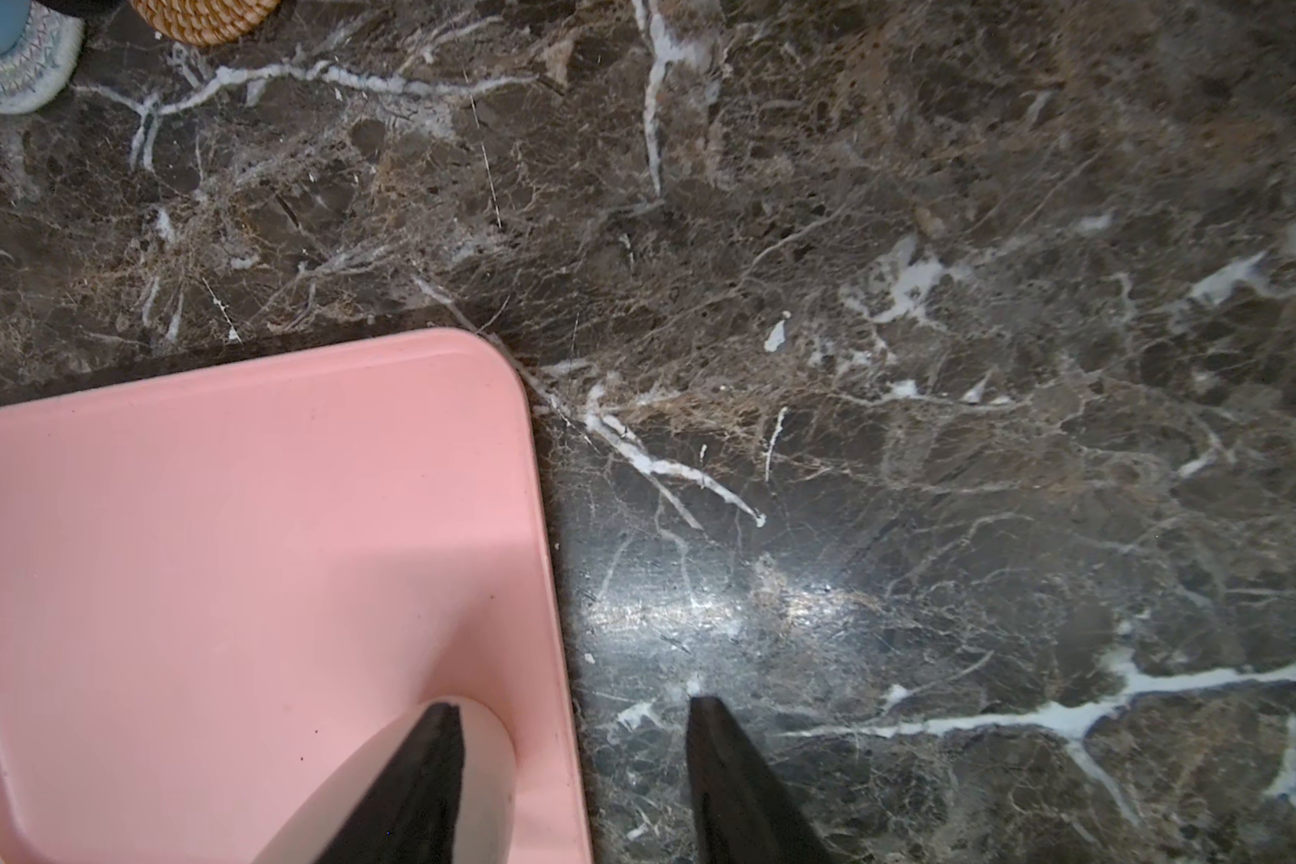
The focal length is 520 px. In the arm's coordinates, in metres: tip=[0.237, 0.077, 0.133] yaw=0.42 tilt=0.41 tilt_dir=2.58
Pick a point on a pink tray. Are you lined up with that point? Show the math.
Pink tray: at (216, 561)
Where the gripper would land: (641, 525)
Error right in the picture ~ -0.214 m
Error up in the picture ~ -0.030 m
Picture right, in the arm's axes = (cos(yaw), sin(yaw)) = (cos(0.42), sin(0.42)) = (0.913, 0.408)
Picture up, in the arm's axes = (-sin(yaw), cos(yaw)) = (-0.408, 0.913)
Move = error right * picture right + error up * picture up = -0.214 * (0.913, 0.408) + (-0.030) * (-0.408, 0.913) = (-0.183, -0.115) m
Target = tip + move = (0.237, 0.077) + (-0.183, -0.115) = (0.054, -0.038) m
Length of the move = sqrt((-0.183)**2 + (-0.115)**2) = 0.216 m
Lined up (within 0.02 m)? 0.216 >= 0.02, so no
